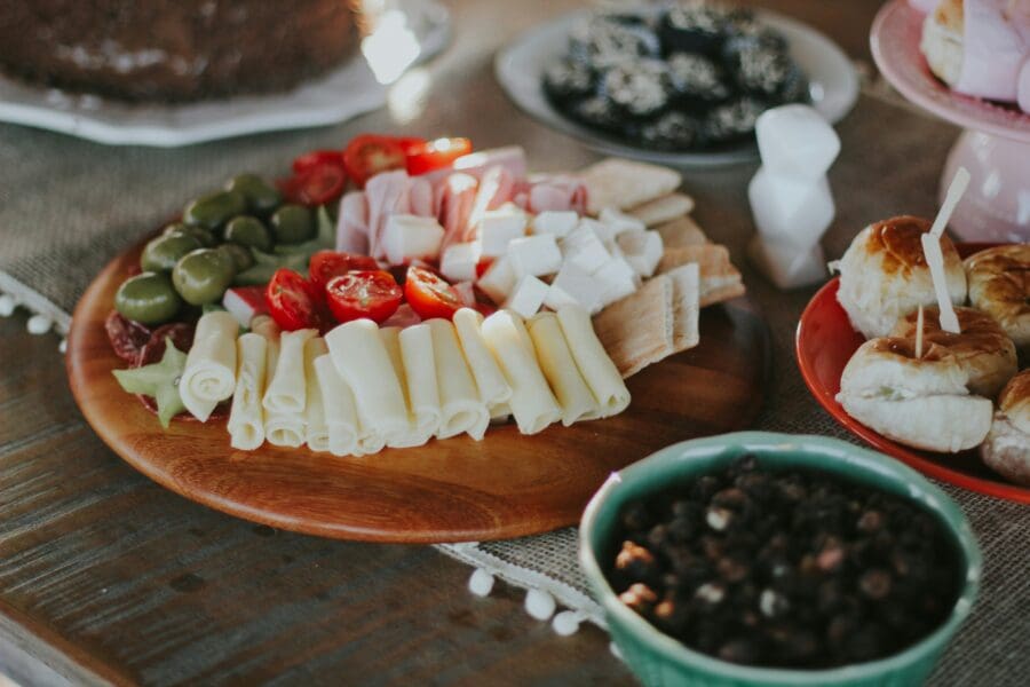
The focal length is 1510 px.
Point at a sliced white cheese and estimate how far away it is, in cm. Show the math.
Pixel: (370, 378)
Edge pixels: (347, 323), (393, 437)
Size in the image = √((393 - 347)² + (437 - 323)²) = 123 px
Real size ≈ 6.7 cm
Distance = focal length × real size / size in the image = 1510 × 6.7 / 123 = 82.3 cm
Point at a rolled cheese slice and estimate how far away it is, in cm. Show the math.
Pixel: (521, 372)
Edge pixels: (497, 312), (543, 428)
Size in the image = √((543 - 497)² + (428 - 312)²) = 125 px
Real size ≈ 7.0 cm
Distance = focal length × real size / size in the image = 1510 × 7.0 / 125 = 84.6 cm
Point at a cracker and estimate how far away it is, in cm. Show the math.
Pixel: (639, 326)
Edge pixels: (616, 365), (667, 277)
Size in the image = √((667 - 616)² + (365 - 277)²) = 102 px
Real size ≈ 6.1 cm
Distance = focal length × real size / size in the image = 1510 × 6.1 / 102 = 90.3 cm
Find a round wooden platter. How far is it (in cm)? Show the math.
Pixel: (433, 470)
Edge pixels: (118, 452), (753, 418)
Size in the image = √((753 - 118)² + (452 - 418)²) = 636 px
Real size ≈ 35.2 cm
Distance = focal length × real size / size in the image = 1510 × 35.2 / 636 = 83.6 cm
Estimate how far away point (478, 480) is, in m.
0.819
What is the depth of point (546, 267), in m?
0.922
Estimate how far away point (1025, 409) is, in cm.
75.5
